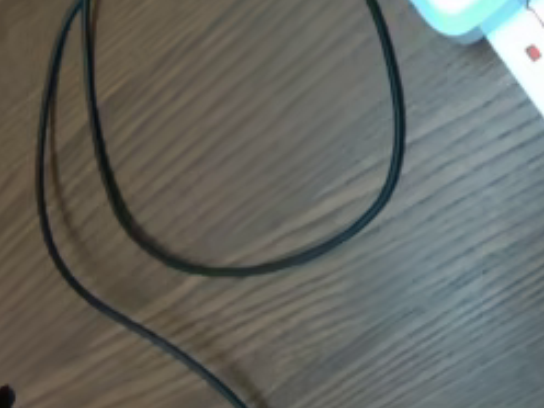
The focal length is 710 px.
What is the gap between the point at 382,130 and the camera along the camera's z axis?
362 millimetres

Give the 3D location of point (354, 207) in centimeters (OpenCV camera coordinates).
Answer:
(4.4, 0.1, 37.0)

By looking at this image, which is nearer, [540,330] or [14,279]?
[540,330]

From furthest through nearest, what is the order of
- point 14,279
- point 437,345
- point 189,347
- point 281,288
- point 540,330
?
1. point 14,279
2. point 189,347
3. point 281,288
4. point 437,345
5. point 540,330

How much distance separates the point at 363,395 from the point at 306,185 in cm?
11.2

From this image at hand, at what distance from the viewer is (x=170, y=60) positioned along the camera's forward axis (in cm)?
41.5

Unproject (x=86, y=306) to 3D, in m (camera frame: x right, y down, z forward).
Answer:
(-0.109, 0.060, 0.445)

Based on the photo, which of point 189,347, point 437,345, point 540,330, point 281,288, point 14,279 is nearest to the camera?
point 540,330

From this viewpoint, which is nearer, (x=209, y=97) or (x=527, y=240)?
(x=527, y=240)

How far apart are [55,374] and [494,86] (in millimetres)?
311

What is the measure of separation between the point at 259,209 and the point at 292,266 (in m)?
0.04

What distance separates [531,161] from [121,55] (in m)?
0.24

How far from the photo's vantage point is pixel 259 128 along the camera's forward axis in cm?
39.2

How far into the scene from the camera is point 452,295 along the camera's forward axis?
350mm

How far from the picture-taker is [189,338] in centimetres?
41.5

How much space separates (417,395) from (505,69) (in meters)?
0.17

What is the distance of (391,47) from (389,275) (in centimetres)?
11.7

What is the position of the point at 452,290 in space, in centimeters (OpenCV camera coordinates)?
(9.0, 4.3, 35.0)

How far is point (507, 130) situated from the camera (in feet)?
1.10

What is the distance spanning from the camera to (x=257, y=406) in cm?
39.8

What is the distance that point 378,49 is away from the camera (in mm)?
362

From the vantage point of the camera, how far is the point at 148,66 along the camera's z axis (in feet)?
1.39

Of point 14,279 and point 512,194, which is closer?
point 512,194
